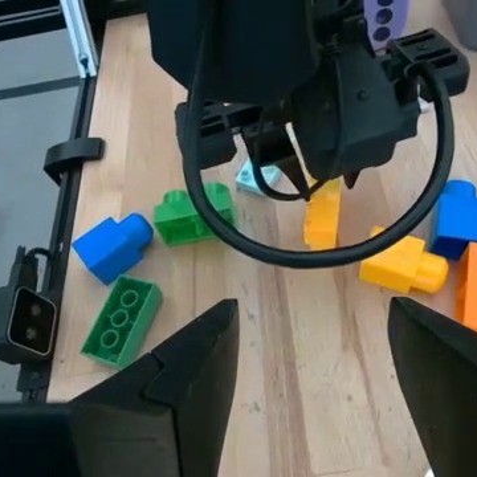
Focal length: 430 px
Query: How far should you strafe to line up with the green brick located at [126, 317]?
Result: My estimate is 11.6 centimetres left.
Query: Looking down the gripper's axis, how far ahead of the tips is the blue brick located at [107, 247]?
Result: 21.4 centimetres along the approach axis.
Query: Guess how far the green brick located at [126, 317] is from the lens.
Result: The depth is 31.1 centimetres.
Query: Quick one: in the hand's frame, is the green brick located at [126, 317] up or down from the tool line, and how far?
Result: It's 10.6 centimetres down in the gripper's frame.
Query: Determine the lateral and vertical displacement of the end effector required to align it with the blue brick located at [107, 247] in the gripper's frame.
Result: The gripper should go 13.8 centimetres left and 6.6 centimetres down.
